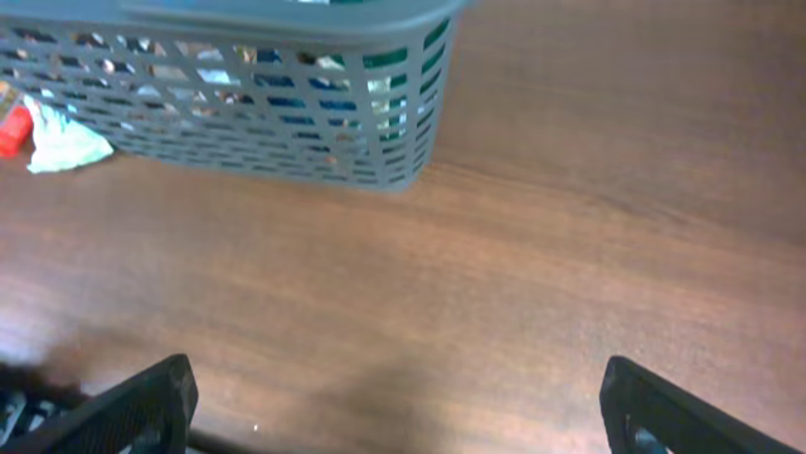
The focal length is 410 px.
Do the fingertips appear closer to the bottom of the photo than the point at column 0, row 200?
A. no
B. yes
B
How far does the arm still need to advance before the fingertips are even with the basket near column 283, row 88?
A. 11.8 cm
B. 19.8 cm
B
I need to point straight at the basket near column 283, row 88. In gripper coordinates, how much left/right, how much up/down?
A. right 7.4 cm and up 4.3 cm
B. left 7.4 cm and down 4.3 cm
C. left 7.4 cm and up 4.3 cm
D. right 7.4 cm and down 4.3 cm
C
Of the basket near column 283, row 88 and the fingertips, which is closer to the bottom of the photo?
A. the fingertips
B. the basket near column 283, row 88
A
